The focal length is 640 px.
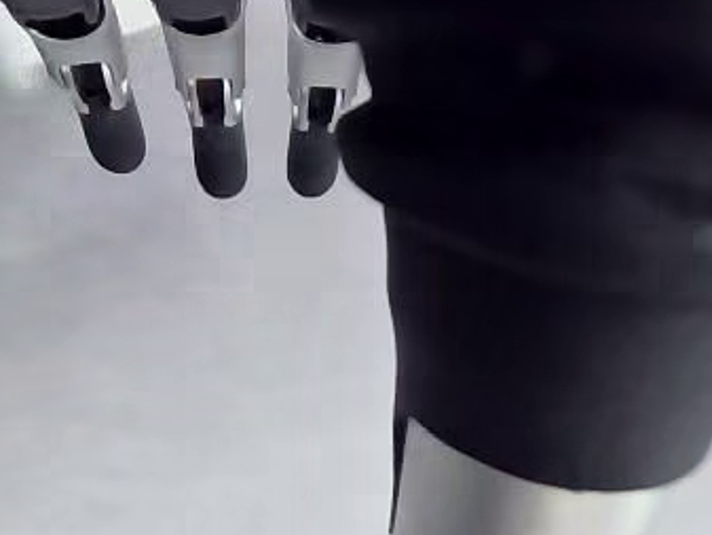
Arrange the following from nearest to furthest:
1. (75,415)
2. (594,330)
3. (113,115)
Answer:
1. (594,330)
2. (113,115)
3. (75,415)

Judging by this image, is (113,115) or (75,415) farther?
(75,415)

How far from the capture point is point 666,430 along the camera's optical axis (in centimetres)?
10.7

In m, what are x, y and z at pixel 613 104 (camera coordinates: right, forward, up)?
(0.029, 0.072, 0.018)

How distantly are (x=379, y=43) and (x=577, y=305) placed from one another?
0.155ft

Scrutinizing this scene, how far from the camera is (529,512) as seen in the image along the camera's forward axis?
11.6cm

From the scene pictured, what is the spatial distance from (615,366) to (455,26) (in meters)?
0.057

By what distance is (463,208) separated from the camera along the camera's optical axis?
87 millimetres

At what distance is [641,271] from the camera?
8.8cm

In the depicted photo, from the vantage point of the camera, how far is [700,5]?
2.60 inches

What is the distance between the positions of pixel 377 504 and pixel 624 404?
61.2 centimetres

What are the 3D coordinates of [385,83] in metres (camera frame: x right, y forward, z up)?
(0.004, 0.089, 0.025)

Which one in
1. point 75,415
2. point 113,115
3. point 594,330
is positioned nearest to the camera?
point 594,330

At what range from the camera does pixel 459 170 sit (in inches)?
3.12

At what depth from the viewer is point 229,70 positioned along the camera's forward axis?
0.172 m

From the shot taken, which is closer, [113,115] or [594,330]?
[594,330]

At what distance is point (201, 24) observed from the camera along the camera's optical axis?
15.4 centimetres

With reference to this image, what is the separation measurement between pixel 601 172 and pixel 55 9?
12.4 cm

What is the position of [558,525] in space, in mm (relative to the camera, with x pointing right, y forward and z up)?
(37, 116, -47)

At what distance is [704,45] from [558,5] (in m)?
0.015

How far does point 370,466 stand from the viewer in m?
0.708

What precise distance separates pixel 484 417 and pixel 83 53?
5.15 inches
